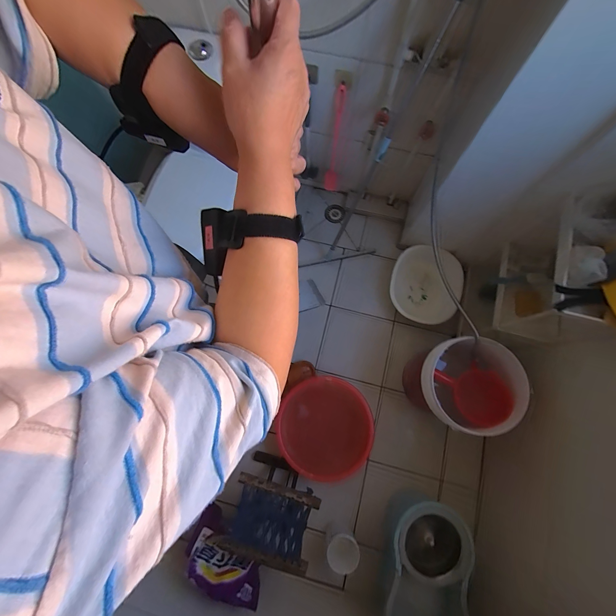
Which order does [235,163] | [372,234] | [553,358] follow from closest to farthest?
[235,163] < [553,358] < [372,234]

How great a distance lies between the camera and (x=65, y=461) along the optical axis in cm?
11.2

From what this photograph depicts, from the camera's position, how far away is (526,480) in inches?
37.63

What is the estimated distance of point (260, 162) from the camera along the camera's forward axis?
247 millimetres

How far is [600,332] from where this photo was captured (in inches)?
31.96

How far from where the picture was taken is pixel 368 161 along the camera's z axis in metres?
1.239

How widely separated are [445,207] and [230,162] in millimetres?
1071

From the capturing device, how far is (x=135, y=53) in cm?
25.6

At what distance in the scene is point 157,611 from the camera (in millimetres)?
845

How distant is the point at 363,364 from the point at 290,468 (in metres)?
0.539

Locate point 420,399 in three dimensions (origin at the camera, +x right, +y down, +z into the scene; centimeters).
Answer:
(47.7, 38.6, 120.4)

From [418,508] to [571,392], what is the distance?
2.044 ft

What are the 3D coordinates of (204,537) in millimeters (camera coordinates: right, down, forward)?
(-368, 820, 1012)

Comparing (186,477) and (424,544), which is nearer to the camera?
(186,477)

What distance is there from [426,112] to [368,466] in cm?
134.7

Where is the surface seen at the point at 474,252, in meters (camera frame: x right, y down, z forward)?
(0.702, -0.234, 1.195)

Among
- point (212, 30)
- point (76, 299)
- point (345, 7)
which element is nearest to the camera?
point (76, 299)

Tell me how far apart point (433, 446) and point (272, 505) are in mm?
675

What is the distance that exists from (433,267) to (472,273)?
0.545 feet

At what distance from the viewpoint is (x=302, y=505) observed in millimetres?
930

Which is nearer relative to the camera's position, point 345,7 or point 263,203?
point 263,203

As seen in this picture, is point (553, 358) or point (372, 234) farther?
point (372, 234)

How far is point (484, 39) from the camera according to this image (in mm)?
704
